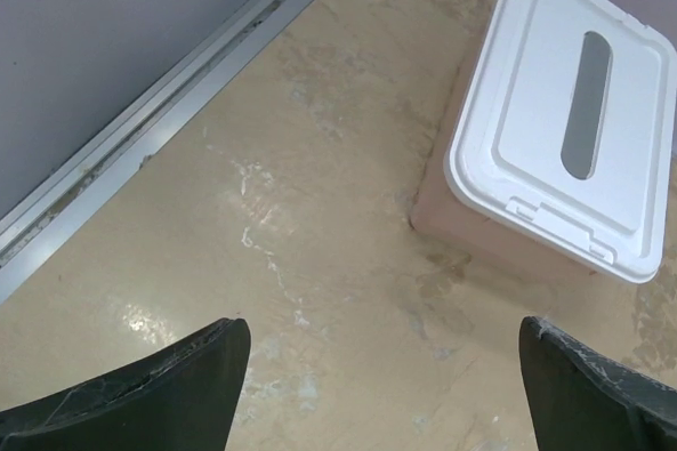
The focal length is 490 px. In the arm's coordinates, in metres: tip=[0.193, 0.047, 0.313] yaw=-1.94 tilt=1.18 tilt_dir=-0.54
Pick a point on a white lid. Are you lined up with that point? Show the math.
White lid: pixel (540, 119)
Going straight down, the gripper lands at: (261, 378)
Offset right in the image ≈ 0.189 m
Offset up in the image ≈ 0.205 m
Image right, in the arm's axes = (cos(yaw), sin(yaw)) = (cos(-1.94), sin(-1.94)) = (-0.361, -0.933)
Image up, in the arm's axes = (-sin(yaw), cos(yaw)) = (0.933, -0.361)
Move = offset right × image right + offset up × image up = 0.189 × (-0.361, -0.933) + 0.205 × (0.933, -0.361) = (0.123, -0.250) m
Target = tip + move = (0.193, 0.047) + (0.123, -0.250) = (0.316, -0.203) m
Distance to move = √(0.123² + (-0.250)²) = 0.279 m
Lined up (within 0.02 m)? 0.279 ≥ 0.02, so no
